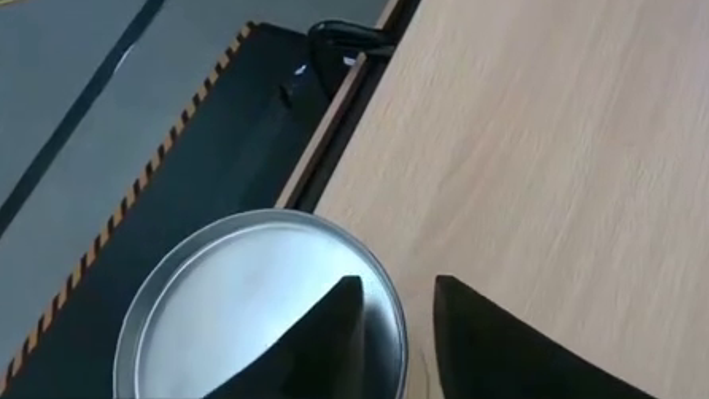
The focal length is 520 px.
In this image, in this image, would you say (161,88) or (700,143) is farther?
(161,88)

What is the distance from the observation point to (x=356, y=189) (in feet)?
0.741

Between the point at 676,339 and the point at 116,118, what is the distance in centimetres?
175.6

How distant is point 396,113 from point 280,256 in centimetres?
13.5

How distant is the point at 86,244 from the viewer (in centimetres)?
147.0

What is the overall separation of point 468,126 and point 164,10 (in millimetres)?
1874

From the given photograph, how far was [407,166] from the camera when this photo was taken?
0.742 feet

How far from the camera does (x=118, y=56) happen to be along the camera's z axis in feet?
5.836

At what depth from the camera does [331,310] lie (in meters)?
0.086

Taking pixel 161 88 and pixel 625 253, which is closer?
pixel 625 253

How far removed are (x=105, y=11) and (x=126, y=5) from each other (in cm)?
8.4

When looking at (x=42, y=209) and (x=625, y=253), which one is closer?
(x=625, y=253)

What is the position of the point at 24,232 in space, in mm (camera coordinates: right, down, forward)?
(-1001, 101, 1533)

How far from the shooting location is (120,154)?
5.225 feet

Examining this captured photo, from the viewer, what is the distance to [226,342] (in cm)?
11.3

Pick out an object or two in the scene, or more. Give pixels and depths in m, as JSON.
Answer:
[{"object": "shelf board", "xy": [630, 153], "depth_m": 0.209}]

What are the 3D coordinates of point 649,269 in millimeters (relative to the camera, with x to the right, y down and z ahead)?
(109, 26, 190)

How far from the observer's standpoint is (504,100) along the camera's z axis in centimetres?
23.0
